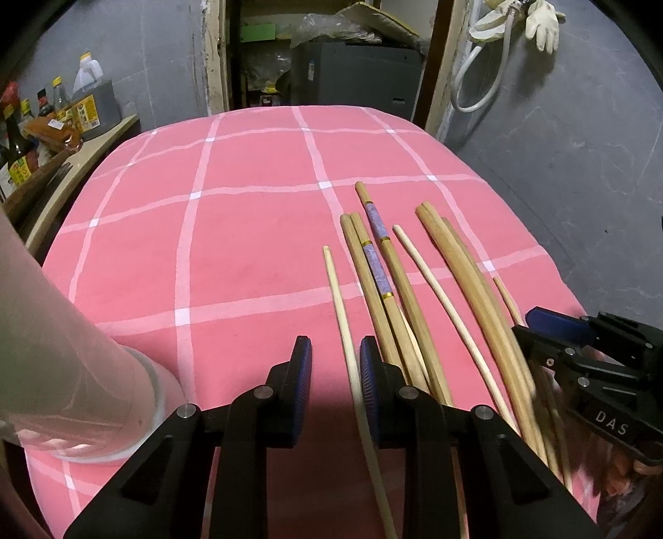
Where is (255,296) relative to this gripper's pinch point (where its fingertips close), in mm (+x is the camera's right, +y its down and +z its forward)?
(-43, -26, 6)

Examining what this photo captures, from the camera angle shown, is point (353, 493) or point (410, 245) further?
point (410, 245)

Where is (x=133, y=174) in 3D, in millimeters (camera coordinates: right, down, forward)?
(-210, -111, 188)

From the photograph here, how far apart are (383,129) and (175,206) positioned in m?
0.25

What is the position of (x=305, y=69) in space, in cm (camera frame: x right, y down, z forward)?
(-12.9, -97.2, 86.9)

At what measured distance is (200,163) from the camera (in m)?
0.20

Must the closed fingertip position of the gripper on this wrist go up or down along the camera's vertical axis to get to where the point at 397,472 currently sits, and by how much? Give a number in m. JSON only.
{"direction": "down", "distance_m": 0.054}

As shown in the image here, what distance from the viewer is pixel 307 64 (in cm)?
83.3

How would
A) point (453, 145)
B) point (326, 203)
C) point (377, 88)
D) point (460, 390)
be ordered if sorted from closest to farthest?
point (460, 390), point (326, 203), point (453, 145), point (377, 88)

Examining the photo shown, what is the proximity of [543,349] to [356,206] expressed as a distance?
16.7cm

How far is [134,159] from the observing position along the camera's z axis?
0.682 ft

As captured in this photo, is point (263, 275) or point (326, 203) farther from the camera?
point (326, 203)

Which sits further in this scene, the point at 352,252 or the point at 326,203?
the point at 326,203

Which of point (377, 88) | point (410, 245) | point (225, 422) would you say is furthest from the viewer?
point (377, 88)

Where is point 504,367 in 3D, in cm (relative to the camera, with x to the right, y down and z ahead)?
(10.1, 5.2, 11.8)

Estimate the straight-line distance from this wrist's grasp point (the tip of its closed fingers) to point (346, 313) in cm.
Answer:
1.9

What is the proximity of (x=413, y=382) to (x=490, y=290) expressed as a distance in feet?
0.29

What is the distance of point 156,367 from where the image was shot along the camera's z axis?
9.4cm

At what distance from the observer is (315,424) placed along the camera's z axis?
103mm

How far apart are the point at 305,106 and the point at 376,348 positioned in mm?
354

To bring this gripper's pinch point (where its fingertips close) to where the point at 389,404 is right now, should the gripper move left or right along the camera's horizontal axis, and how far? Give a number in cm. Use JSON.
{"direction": "right", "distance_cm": 1.9}

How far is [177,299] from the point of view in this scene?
12.8cm

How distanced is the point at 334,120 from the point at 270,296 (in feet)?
0.85

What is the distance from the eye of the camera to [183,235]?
0.15 m

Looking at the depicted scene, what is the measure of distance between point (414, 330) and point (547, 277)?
161 mm

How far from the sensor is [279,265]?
149mm

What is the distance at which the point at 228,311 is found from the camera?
0.13 metres
